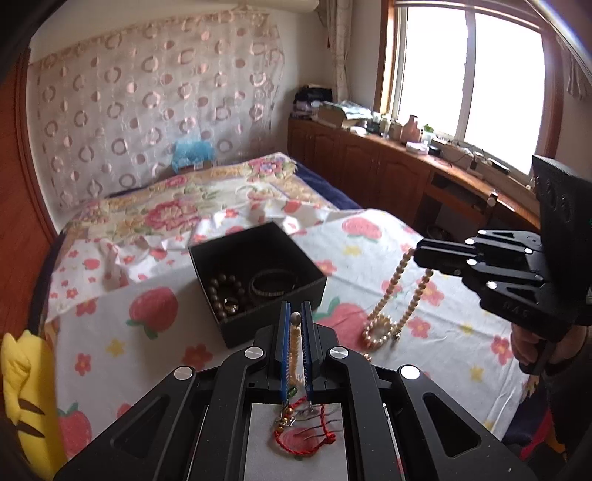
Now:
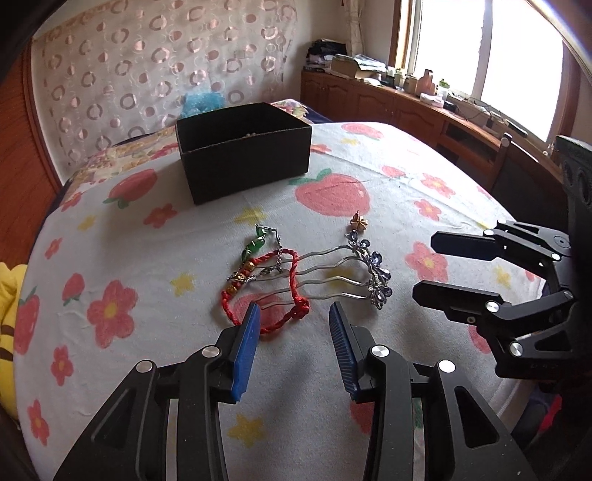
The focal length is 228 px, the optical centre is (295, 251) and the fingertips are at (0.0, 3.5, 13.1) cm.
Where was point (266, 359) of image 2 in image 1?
[306, 469]
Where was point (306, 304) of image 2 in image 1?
[334, 436]
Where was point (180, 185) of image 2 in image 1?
[206, 319]
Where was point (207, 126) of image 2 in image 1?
[221, 253]
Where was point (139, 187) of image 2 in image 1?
[161, 312]
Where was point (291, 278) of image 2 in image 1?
[322, 419]
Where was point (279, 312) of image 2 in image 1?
[315, 440]
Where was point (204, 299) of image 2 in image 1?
[259, 435]
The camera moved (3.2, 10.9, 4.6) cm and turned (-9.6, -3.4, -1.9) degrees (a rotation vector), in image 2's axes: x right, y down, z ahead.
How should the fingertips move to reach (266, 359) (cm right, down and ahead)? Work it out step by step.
Same point in image 1: (306, 469)
Lens distortion: too large to triangulate
Depth: about 11.9 cm
Right of the camera: about -1.7 cm
Down from the camera: about 6.2 cm
Offset = (right, down, depth) - fingertips = (-1.7, 6.2, 11.9) - (0.0, 3.5, 13.1) = (-1.7, 2.7, -1.2) cm
Is that point where the fingertips would close? no
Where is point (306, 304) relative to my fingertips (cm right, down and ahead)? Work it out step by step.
Same point in image 1: (334, 436)
Lens distortion: too large to triangulate
Depth: about 13.1 cm
Right of the camera = (x - centre x) * depth / focal length = (306 - 295) * 13.1 / 228 = 0.6 cm
Down from the camera = (y - centre y) * depth / focal length = (304 - 251) * 13.1 / 228 = 3.0 cm
Offset = (right, down, depth) - fingertips = (0.6, 3.0, 13.1) - (0.0, 3.5, 13.1) = (0.6, -0.5, 0.0) cm
Is that point where the fingertips would close? yes
